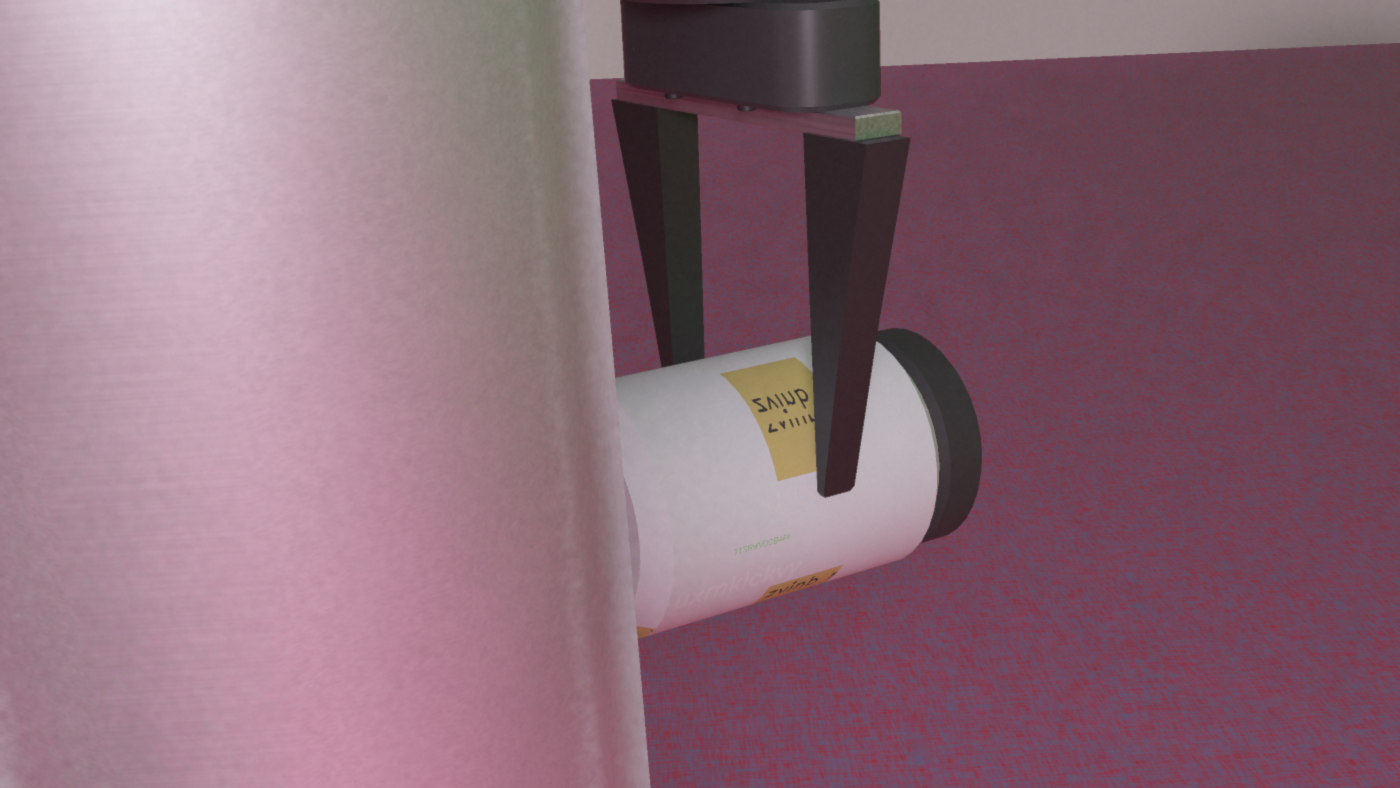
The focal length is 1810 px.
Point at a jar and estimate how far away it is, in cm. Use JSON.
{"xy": [757, 475], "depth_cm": 45.5}
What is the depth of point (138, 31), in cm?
10.1
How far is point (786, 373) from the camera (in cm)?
47.6
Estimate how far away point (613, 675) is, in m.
0.144
